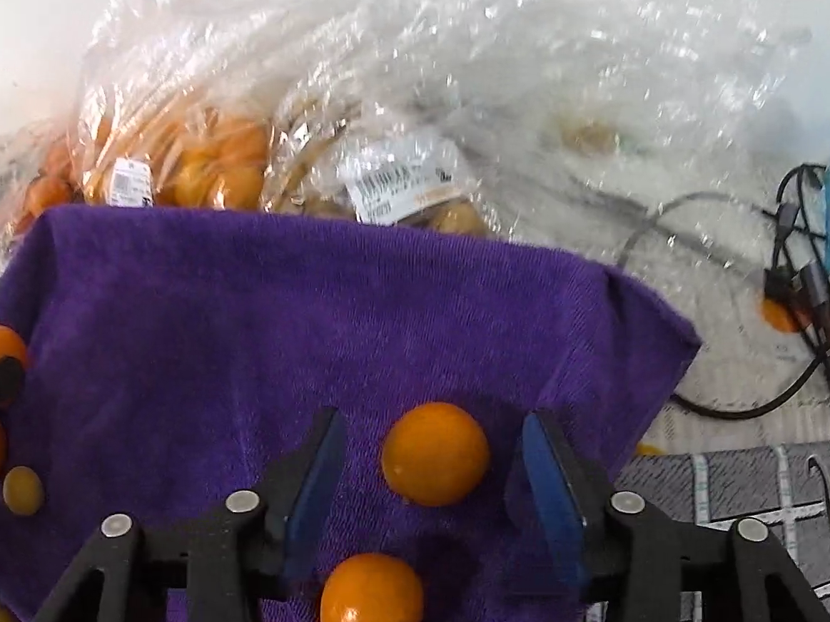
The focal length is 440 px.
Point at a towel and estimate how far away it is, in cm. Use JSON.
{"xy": [282, 319], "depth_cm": 18.6}
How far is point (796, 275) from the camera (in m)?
0.180
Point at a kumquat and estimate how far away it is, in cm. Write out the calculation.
Position in the image: (435, 451)
Opposite edges: (398, 420), (470, 492)
Apparent size = sqrt((470 - 398)^2 + (492 - 420)^2) = 102 px
True size ≈ 3.2 cm
Depth = focal length * true size / apparent size = 440 * 3.2 / 102 = 13.8 cm
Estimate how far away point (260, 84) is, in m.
0.223
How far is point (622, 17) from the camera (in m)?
0.149
